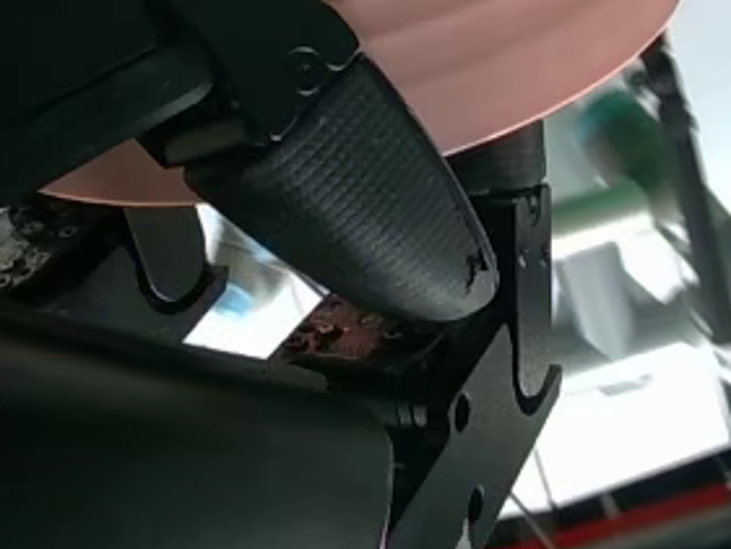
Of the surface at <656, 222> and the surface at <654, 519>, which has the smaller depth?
surface at <656, 222>

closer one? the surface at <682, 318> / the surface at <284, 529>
surface at <284, 529>

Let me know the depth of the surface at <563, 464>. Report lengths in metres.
2.35

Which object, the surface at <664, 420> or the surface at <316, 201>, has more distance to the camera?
surface at <664, 420>

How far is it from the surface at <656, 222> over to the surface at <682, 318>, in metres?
0.41

